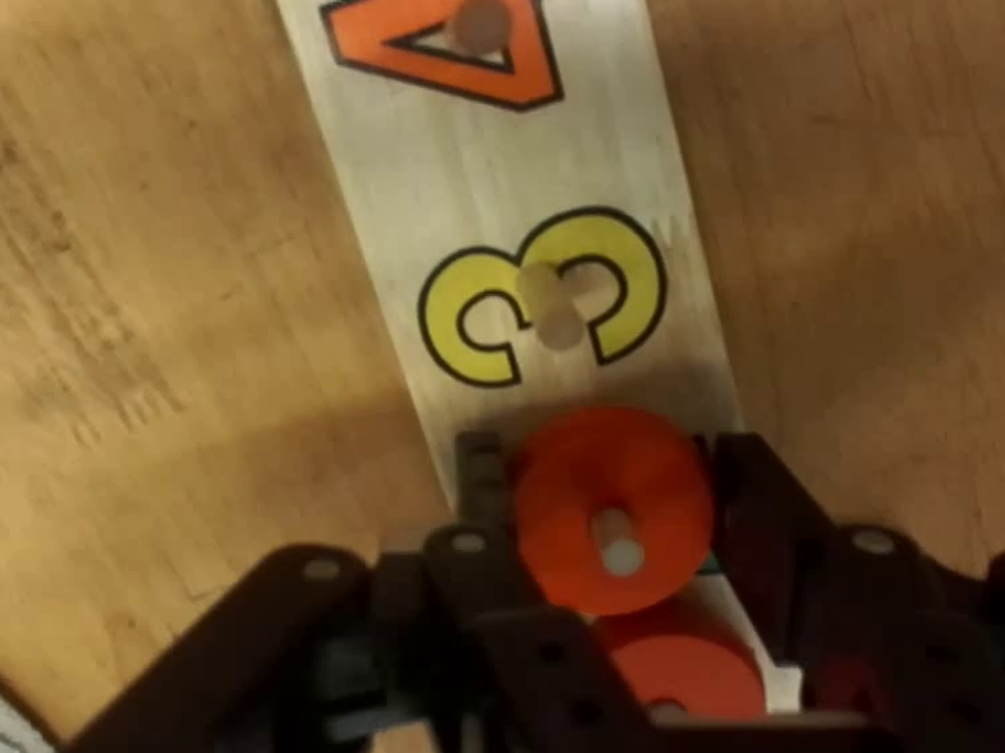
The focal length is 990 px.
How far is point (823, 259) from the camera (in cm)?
17.3
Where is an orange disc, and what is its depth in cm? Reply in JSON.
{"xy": [606, 461], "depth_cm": 16.0}
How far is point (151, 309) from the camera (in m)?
0.178
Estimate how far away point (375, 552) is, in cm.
19.2
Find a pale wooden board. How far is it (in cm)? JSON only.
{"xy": [457, 169], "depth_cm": 16.7}
